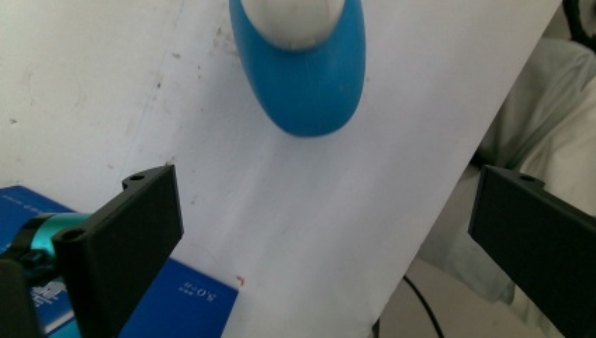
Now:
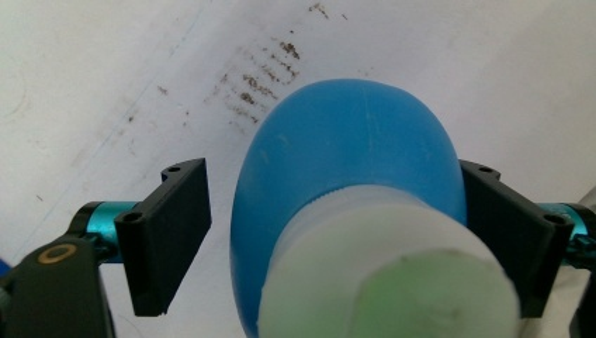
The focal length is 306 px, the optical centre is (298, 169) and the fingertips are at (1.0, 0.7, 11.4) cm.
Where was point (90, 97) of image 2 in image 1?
[126, 78]
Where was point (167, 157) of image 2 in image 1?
[193, 106]
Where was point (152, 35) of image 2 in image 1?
[157, 16]
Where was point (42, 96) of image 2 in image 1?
[92, 87]
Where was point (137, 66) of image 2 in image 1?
[152, 43]
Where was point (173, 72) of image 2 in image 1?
[180, 39]
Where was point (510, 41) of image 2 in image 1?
out of view
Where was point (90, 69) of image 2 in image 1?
[120, 56]
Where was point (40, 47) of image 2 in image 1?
[81, 51]
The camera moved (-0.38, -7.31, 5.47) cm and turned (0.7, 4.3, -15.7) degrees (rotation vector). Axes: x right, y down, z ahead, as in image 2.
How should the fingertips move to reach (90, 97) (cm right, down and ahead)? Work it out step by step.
Same point in image 1: (126, 78)
Lens distortion: small
Without the rotation = (126, 78) rotated by (-0.7, -4.3, 15.7) degrees = (128, 30)
Parallax in y = 30 - 97 = -67 px
Pixels from centre = 30 - 169 = -139 px
Depth = (focal length · move down - pixels from centre · move ahead) / parallax = (306 · (-7.31) - (-139) · 5.47) / (-67) = (-2236.86 - (-760.33)) / (-67) = -1476.53 / (-67) = 22.0 cm
Right of the camera ≈ -15.1 cm
Down from the camera ≈ -5.2 cm
From the fingertips = (right, down, depth) - fingertips = (-15.1, -5.2, 22.0) - (1.0, 0.7, 11.4) = (-16.1, -5.9, 10.6) cm
Between the fingers? no
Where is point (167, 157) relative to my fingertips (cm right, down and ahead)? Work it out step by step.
Same point in image 1: (193, 106)
Lens distortion: small
Without the rotation = (193, 106) rotated by (-0.7, -4.3, 15.7) degrees = (189, 78)
Parallax in y = 78 - 157 = -79 px
Pixels from centre = 78 - 169 = -91 px
Depth = (focal length · move down - pixels from centre · move ahead) / parallax = (306 · (-7.31) - (-91) · 5.47) / (-79) = (-2236.86 - (-497.77)) / (-79) = -1739.09 / (-79) = 22.0 cm
Right of the camera = (x - centre x) · depth / focal length = (167 - 298) · 22.0 / 306 = -9.4 cm
Down from the camera = (y - centre y) · depth / focal length = (157 - 169) · 22.0 / 306 = -0.9 cm
From the fingertips = (right, down, depth) - fingertips = (-9.4, -0.9, 22.0) - (1.0, 0.7, 11.4) = (-10.4, -1.6, 10.6) cm
Between the fingers? no
